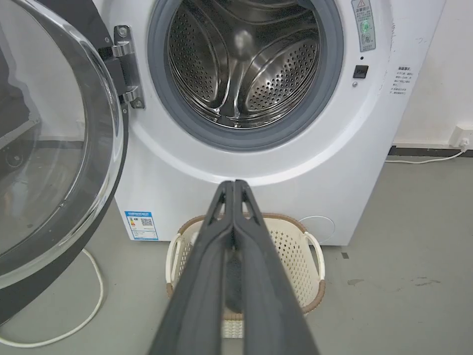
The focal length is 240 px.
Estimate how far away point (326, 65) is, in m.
0.415
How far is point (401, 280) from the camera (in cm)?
61.4
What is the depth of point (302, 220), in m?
0.605
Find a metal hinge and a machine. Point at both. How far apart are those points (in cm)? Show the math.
Metal hinge: at (123, 51), depth ≈ 39.3 cm
Machine: at (130, 101), depth ≈ 43.1 cm
Difference across the image ≈ 7.2 cm
Depth difference = 43.1 - 39.3 = 3.8 cm
Straight-line distance = √(difference across the image² + depth difference²) = √(7.2² + 3.8²) = 8.1 cm
